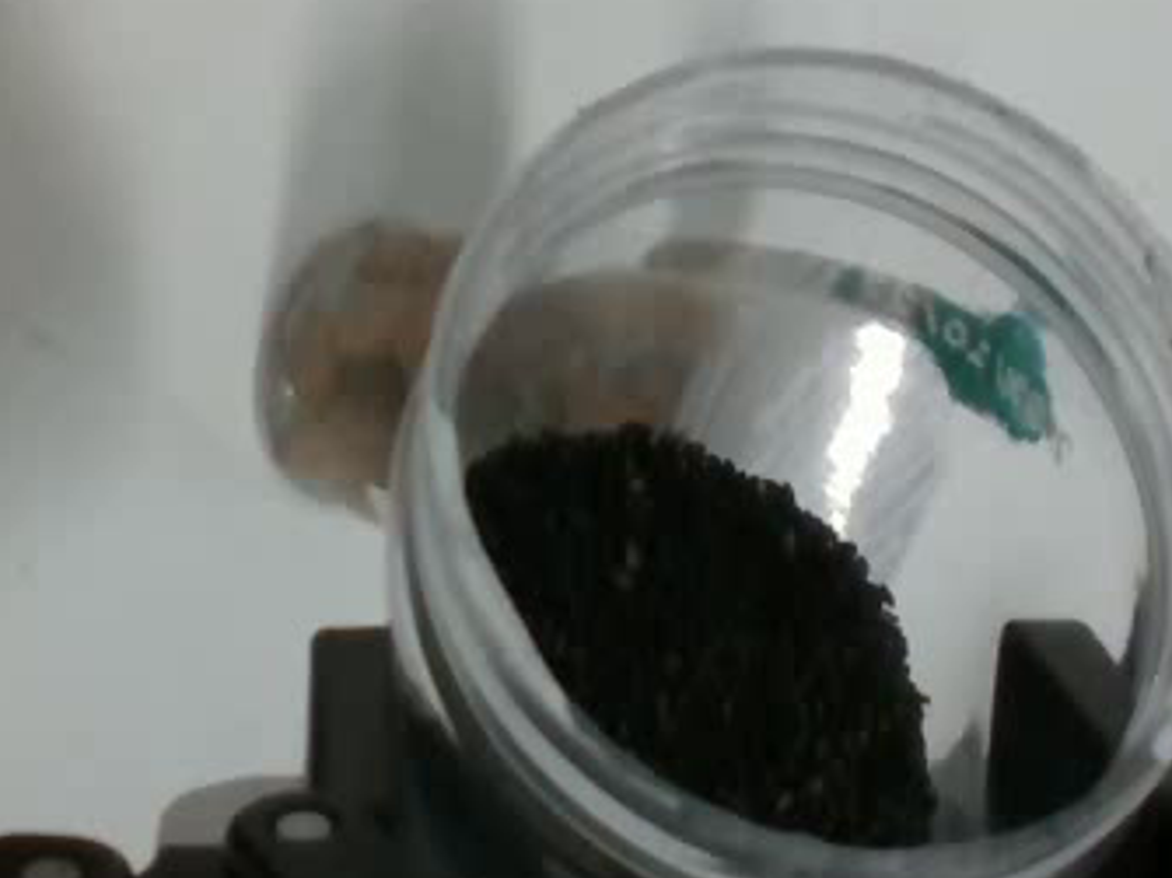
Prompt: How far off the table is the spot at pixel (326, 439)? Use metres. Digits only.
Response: 0.019

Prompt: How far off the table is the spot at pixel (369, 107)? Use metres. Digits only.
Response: 0.000

